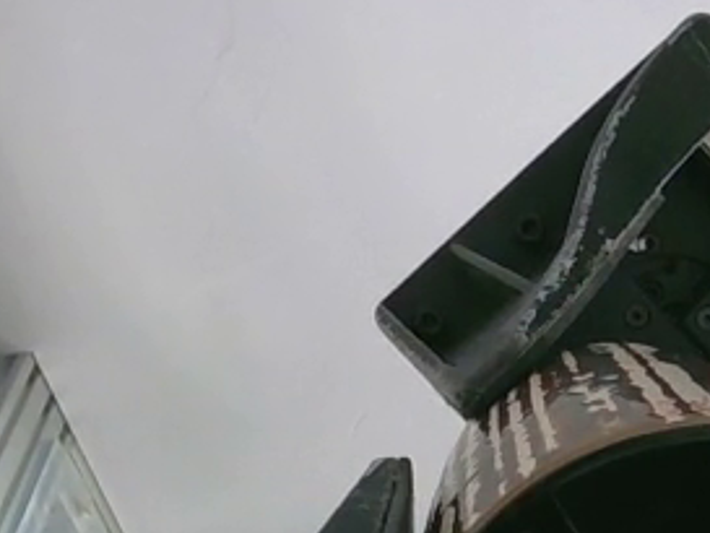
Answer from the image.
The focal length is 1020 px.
| range to the spot at pixel (602, 201) | 19 cm |
| camera-to-spot at pixel (167, 336) distance | 77 cm |
| distance the spot at pixel (167, 336) to the spot at pixel (578, 42) | 36 cm |
| real distance the spot at pixel (477, 523) to the spot at pixel (596, 87) | 57 cm |
| Euclidean distance the spot at pixel (487, 183) to the spot at pixel (602, 201) | 50 cm |
| depth at the spot at pixel (596, 87) | 64 cm |
| the spot at pixel (534, 9) camera distance | 62 cm |
